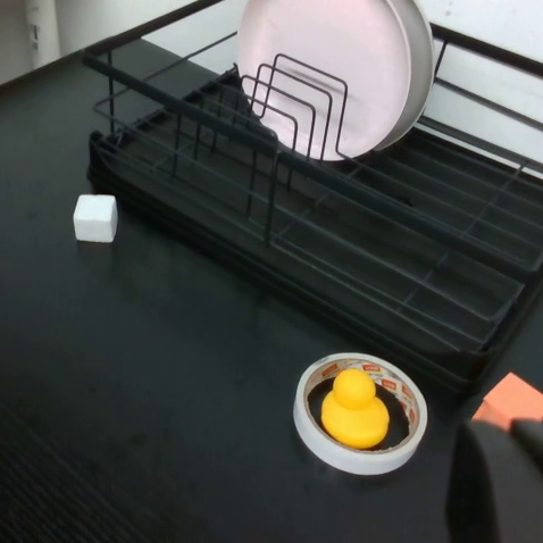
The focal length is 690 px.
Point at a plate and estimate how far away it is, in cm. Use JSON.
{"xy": [323, 66], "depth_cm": 70.2}
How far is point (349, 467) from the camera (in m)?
0.49
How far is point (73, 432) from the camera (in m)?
0.50
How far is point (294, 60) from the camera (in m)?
0.71
